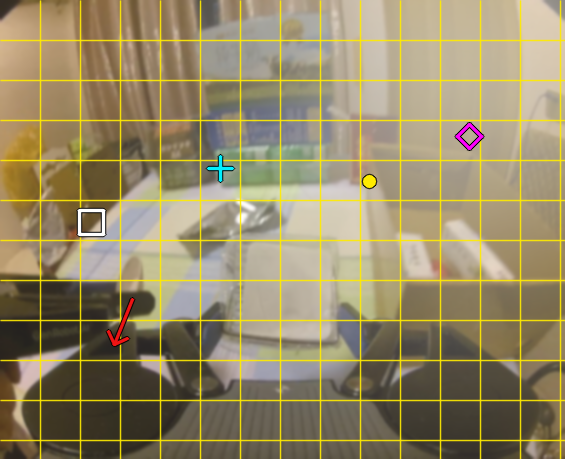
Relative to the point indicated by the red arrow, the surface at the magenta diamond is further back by 55.0cm.
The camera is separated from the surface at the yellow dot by 40.1cm.
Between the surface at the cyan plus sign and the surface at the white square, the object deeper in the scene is the surface at the white square.
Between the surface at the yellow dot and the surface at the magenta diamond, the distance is 54.9cm.
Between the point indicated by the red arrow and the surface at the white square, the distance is 132.7cm.
